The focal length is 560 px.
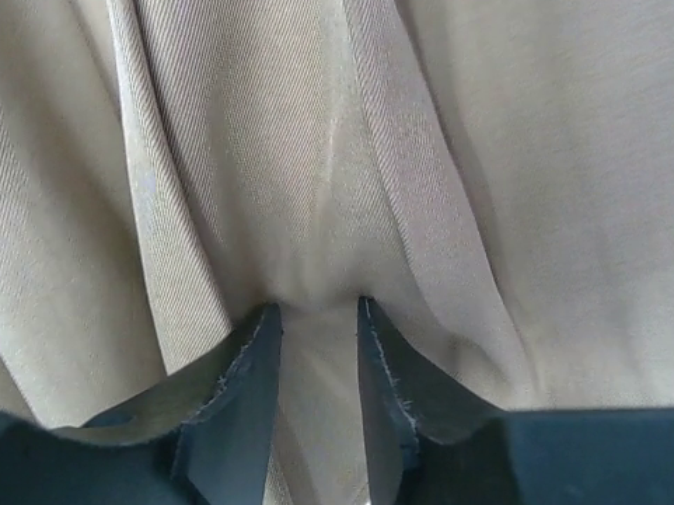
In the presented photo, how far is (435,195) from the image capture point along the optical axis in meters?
0.137

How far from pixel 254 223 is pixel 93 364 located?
0.062m

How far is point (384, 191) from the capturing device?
0.443 ft

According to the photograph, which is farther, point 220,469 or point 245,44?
point 245,44

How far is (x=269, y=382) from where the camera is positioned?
12.4cm

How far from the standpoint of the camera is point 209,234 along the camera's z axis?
0.145m

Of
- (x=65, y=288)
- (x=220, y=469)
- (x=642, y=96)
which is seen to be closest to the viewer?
(x=220, y=469)

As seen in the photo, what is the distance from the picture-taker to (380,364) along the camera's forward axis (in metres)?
0.099

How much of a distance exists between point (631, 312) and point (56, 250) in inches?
5.98

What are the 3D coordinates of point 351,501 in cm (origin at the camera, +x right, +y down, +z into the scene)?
(0.4, 7.9, 17.6)

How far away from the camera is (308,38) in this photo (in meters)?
0.129

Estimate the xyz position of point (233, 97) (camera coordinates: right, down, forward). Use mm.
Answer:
(-25, -38, 135)

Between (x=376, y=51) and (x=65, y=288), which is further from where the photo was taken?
(x=65, y=288)

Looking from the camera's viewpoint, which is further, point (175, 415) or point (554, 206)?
point (554, 206)

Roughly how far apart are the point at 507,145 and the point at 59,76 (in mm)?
114

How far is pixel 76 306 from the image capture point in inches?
5.98

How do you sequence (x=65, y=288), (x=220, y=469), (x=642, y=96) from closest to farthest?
(x=220, y=469) < (x=642, y=96) < (x=65, y=288)

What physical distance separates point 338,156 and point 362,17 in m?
0.033

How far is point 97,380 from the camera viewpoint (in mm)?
158

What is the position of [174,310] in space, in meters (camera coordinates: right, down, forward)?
(-0.044, 0.016, 0.150)

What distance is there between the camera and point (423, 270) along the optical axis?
5.63 inches

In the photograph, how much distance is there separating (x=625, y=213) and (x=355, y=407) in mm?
90

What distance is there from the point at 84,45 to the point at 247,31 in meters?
0.044
